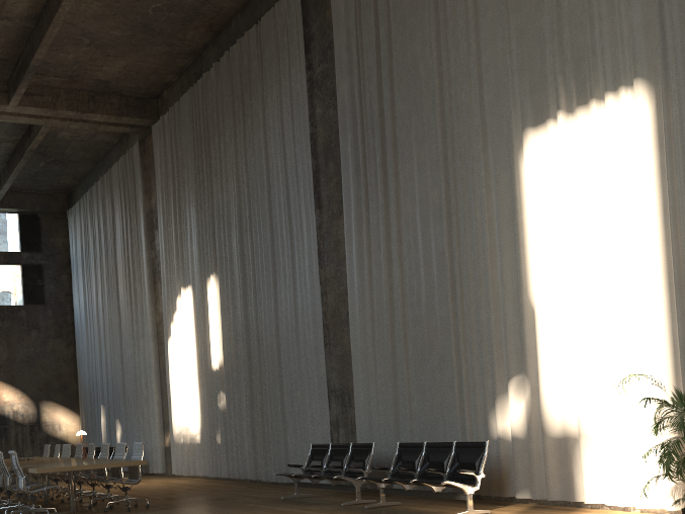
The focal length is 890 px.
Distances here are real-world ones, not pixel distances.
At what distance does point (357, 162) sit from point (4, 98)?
10.4 metres

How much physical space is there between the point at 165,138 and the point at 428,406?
1184 centimetres

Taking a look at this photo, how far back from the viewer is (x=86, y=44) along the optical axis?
63.3 ft

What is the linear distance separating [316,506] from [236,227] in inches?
296

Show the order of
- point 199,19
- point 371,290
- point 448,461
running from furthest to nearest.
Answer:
point 199,19, point 371,290, point 448,461

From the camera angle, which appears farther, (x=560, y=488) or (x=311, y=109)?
(x=311, y=109)

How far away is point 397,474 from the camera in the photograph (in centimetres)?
1139

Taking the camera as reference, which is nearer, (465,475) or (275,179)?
(465,475)

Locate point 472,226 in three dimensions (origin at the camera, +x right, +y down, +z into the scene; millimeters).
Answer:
(1656, -373, 11817)

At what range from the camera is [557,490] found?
10.2 meters

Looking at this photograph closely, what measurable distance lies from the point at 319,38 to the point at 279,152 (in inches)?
79.6

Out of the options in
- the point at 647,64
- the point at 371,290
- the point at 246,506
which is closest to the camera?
the point at 647,64

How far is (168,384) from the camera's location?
2130 cm

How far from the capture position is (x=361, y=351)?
1382 centimetres

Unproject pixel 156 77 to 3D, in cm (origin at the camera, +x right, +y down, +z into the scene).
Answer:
(-434, -412, 2135)

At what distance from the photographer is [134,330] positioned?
2370cm

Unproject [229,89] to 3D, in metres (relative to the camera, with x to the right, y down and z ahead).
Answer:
(-2.28, -3.30, 18.43)

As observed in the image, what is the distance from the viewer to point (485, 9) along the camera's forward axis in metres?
11.8

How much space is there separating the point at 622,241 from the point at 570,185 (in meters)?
1.00

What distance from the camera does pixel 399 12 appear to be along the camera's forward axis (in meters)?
13.4

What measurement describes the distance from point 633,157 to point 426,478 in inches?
171

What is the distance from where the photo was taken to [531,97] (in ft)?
36.0
